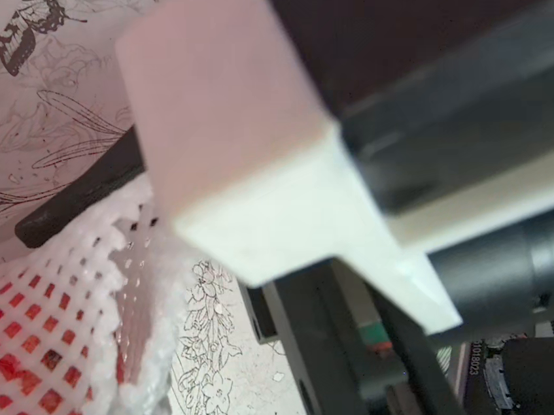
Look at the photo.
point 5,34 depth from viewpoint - 20.5 cm
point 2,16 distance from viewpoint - 17.2 cm
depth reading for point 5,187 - 18.6 cm
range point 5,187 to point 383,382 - 17.3 cm
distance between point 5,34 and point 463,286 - 22.7 cm
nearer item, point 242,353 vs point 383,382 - point 383,382
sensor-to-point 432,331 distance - 13.3 cm
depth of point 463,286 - 13.5 cm
